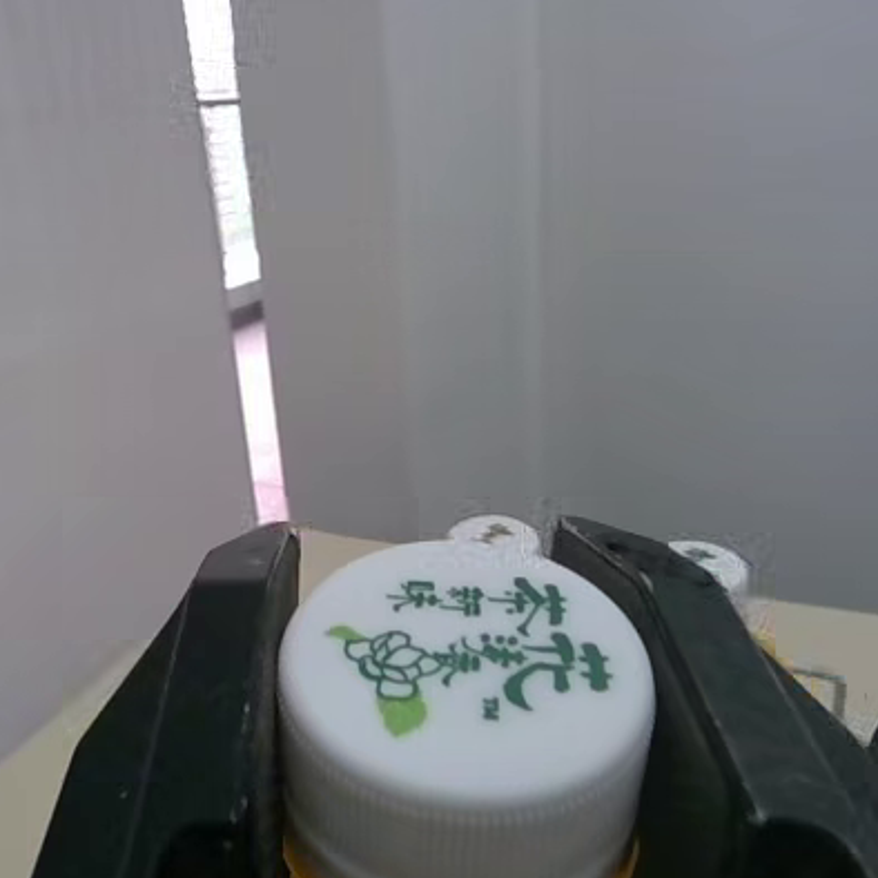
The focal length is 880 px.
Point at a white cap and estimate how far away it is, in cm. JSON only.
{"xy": [469, 685], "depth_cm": 6.7}
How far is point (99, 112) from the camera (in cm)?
76.4
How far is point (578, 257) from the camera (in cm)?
89.0
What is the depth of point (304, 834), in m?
0.068
